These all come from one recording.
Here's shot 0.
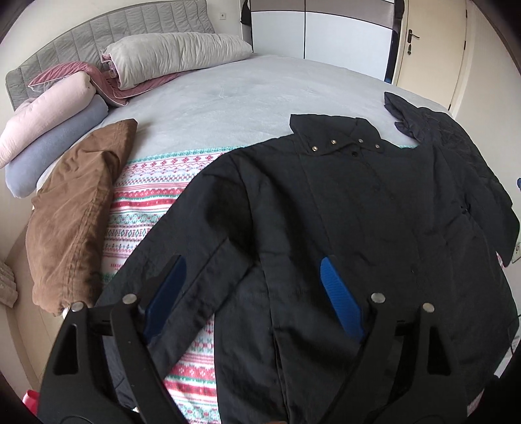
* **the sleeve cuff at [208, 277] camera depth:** 22.9cm
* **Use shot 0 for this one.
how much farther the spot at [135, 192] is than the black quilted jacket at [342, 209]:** 8.0cm
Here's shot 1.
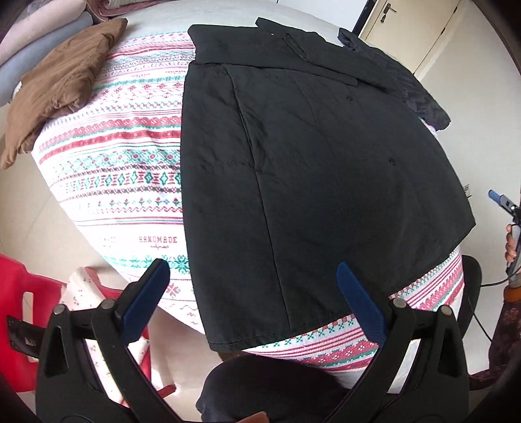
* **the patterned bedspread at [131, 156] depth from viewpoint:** 19.8cm
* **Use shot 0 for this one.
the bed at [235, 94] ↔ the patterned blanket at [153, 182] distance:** 48.4cm
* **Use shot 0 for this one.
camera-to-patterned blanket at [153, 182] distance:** 38.9cm
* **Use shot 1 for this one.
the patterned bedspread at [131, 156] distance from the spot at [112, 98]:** 15.1cm
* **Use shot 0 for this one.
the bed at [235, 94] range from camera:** 67.0cm
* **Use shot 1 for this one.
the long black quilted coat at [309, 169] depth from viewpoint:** 21.3cm
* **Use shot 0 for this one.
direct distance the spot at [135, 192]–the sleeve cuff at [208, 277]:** 27.4cm
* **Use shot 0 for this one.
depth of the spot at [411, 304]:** 19.4cm
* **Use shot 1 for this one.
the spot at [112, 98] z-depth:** 23.4cm
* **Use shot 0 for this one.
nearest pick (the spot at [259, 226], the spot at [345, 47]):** The spot at [259, 226]
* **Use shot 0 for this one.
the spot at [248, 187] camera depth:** 31.9cm
